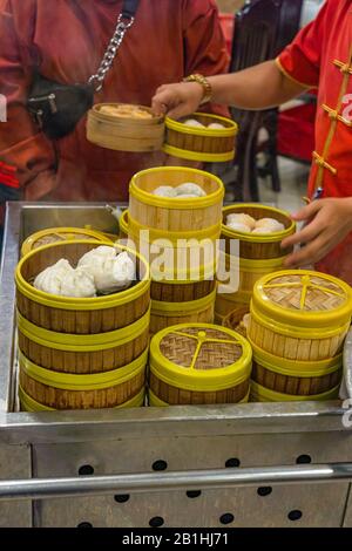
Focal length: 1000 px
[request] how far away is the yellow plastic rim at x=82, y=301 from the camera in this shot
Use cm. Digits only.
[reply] 135.0
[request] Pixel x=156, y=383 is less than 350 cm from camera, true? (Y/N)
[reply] Y.
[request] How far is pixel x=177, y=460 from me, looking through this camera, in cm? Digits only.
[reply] 145.8
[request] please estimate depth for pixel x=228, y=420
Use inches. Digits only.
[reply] 56.3
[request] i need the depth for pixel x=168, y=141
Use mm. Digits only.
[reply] 1922
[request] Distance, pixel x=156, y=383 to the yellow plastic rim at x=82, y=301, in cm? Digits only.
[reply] 20.7
